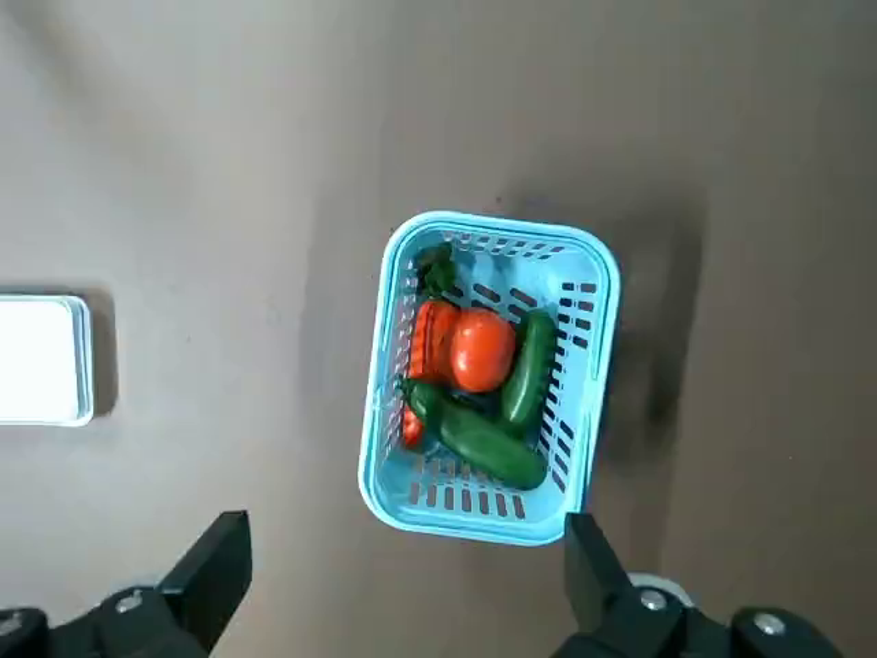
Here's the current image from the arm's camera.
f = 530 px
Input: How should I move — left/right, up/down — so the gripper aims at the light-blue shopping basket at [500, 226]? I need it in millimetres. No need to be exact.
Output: right 57, then up 107
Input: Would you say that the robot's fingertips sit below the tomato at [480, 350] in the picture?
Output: yes
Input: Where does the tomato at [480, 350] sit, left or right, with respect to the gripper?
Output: right
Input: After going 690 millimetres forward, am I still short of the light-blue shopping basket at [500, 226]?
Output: no
